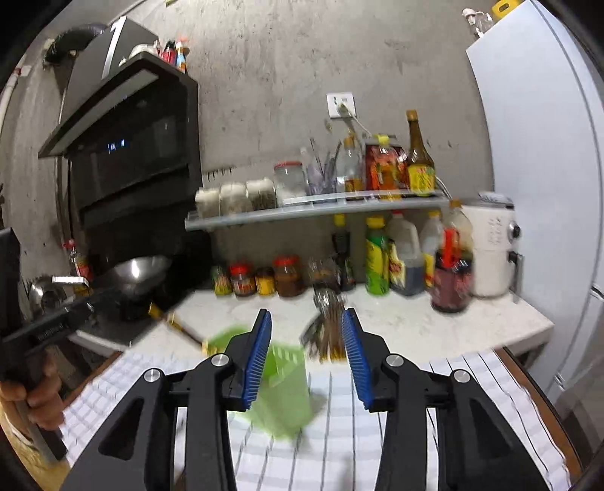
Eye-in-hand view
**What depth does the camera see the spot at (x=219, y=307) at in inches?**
28.7in

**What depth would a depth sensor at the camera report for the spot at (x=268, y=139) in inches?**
27.3in

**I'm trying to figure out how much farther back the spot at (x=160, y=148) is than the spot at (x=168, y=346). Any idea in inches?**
6.1in

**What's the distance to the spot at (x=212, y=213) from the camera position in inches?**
26.9in

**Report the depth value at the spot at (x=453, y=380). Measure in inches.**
2.4in

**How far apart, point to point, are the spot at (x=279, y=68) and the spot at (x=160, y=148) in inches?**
20.3in

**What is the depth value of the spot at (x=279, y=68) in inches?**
23.9in

